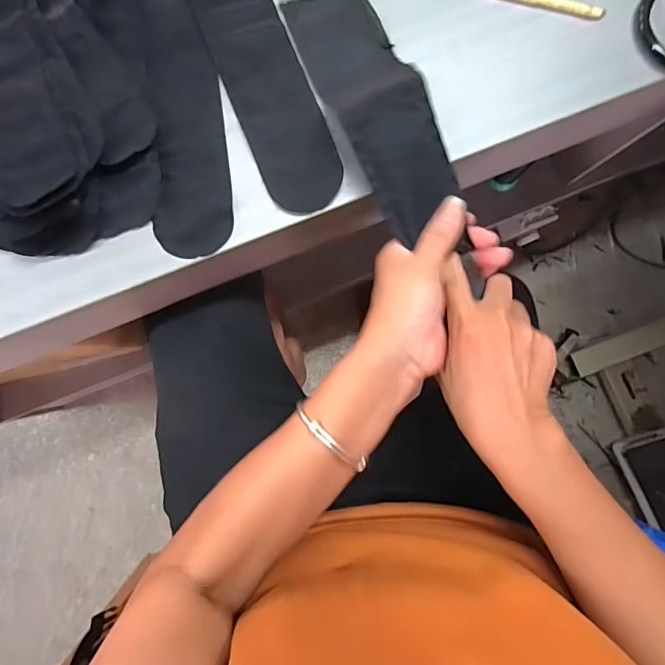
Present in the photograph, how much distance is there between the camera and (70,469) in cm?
104.5

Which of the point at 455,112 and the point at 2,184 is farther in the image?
the point at 455,112

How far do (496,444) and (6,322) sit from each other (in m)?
0.386

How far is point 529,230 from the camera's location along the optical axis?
0.958 m

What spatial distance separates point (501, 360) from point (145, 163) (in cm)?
31.1

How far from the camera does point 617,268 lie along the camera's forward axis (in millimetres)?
1127

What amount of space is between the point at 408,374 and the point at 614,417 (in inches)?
38.00

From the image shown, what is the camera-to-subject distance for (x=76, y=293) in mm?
362

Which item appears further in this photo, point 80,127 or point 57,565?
point 57,565

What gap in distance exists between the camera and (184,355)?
1.559ft

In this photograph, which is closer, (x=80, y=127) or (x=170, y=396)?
(x=80, y=127)

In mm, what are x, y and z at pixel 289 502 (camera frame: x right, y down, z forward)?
(-29, 110, 320)

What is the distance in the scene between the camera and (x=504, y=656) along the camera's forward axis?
28.3cm

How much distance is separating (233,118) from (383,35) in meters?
0.149

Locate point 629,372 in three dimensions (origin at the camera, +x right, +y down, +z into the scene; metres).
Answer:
(0.651, 0.080, 1.064)

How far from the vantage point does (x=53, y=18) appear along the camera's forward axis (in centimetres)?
33.5

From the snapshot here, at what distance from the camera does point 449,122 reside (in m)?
0.384

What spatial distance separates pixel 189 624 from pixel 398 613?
0.417 ft

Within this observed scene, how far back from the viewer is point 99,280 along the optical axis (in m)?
0.361

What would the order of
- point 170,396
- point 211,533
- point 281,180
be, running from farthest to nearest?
point 170,396 → point 281,180 → point 211,533

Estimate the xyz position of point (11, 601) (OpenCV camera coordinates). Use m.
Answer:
(-0.667, 0.548, 0.999)

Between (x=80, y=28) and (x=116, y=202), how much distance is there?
0.484 feet

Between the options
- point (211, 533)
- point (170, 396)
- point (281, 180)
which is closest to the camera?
point (211, 533)
